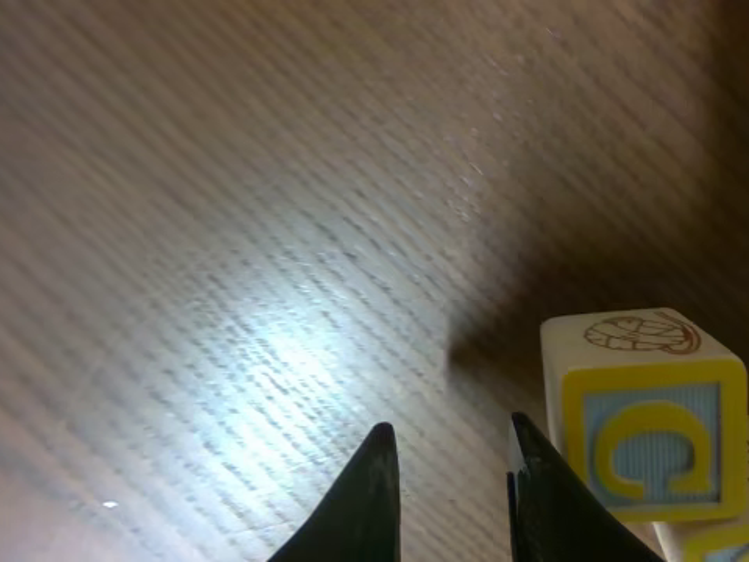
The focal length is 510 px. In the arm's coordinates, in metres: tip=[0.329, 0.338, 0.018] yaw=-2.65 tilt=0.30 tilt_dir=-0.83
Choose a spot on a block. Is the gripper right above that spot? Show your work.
Block: at (646, 381)
Where the gripper would land: (446, 411)
Error right in the picture ≈ 0.035 m
Error up in the picture ≈ 0.020 m
Picture right, in the arm's axes = (cos(yaw), sin(yaw)) = (cos(-2.65), sin(-2.65)) = (-0.882, -0.472)
Picture up, in the arm's axes = (-sin(yaw), cos(yaw)) = (0.472, -0.882)
Move = error right × picture right + error up × picture up = 0.035 × (-0.882, -0.472) + 0.020 × (0.472, -0.882) = (-0.021, -0.034) m
Goal = tip + move = (0.329, 0.338) + (-0.021, -0.034) = (0.308, 0.304) m
Distance to move = √((-0.021)² + (-0.034)²) = 0.040 m
Lined up (within 0.02 m)? 0.040 ≥ 0.02, so no
